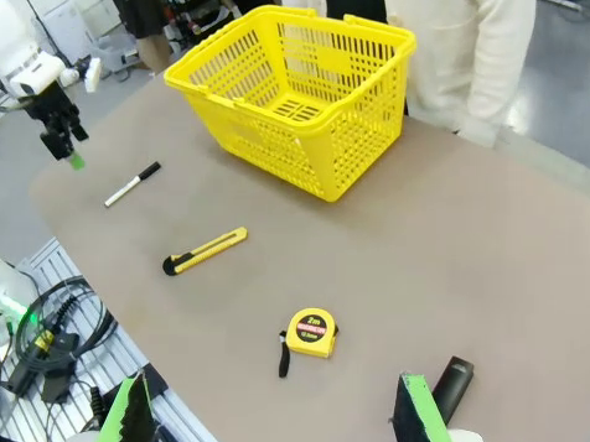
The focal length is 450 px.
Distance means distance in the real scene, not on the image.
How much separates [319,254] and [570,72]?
7.733ft

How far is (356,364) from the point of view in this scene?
523mm

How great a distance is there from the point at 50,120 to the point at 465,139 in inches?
27.29

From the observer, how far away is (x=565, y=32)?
7.942 ft

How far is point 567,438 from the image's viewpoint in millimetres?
397

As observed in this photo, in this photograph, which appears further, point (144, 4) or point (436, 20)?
point (144, 4)

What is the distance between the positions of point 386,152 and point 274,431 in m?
0.470

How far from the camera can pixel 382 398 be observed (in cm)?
48.8

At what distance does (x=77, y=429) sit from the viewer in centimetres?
69.3

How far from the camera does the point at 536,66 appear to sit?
2.246 meters

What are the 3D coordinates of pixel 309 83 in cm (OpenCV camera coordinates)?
(2.9, -26.5, 83.8)

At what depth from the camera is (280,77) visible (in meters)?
0.866

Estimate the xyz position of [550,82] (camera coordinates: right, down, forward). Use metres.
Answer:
(1.420, -0.778, 2.132)

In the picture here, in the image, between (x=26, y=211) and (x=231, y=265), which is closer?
(x=231, y=265)

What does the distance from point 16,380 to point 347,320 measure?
2.243 ft

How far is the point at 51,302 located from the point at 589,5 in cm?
375.6

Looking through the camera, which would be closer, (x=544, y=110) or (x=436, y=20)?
(x=436, y=20)

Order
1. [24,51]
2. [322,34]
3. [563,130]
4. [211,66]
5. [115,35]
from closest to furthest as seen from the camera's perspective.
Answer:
1. [24,51]
2. [322,34]
3. [211,66]
4. [563,130]
5. [115,35]

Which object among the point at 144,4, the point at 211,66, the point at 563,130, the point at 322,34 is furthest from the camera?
the point at 144,4

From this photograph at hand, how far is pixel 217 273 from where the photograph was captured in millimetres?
664

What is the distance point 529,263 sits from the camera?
1.794 ft

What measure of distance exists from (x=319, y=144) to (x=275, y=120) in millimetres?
62

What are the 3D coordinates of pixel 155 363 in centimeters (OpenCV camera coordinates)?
(-19.5, 20.0, 58.8)
